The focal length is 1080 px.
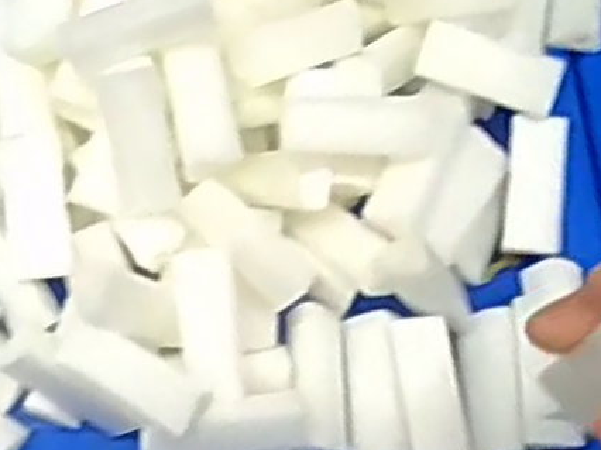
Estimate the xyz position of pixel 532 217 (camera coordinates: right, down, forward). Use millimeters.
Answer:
(76, -3, 366)

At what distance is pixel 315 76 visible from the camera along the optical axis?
35.5cm

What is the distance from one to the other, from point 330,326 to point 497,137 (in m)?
0.08

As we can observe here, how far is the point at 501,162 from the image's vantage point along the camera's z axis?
36.9 cm

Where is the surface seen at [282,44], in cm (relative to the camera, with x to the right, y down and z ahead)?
(-0.6, -5.9, 35.0)

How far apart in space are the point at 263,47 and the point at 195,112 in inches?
1.52

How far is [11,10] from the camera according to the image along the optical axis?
12.92 inches

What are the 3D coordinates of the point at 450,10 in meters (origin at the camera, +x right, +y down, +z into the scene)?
(0.051, -0.072, 0.368)

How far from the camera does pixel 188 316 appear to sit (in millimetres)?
327

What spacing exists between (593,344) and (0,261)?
0.614 feet

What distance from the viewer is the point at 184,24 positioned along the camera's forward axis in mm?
317

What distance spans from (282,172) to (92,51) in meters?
0.07

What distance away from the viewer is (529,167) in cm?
36.8

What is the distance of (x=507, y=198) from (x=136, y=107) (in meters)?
0.13

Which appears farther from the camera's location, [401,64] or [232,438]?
[401,64]

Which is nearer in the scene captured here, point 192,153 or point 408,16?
point 192,153

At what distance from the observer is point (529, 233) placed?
36.6 centimetres

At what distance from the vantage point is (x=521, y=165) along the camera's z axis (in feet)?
1.21

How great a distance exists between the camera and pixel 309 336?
354mm

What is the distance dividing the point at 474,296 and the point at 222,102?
0.11m
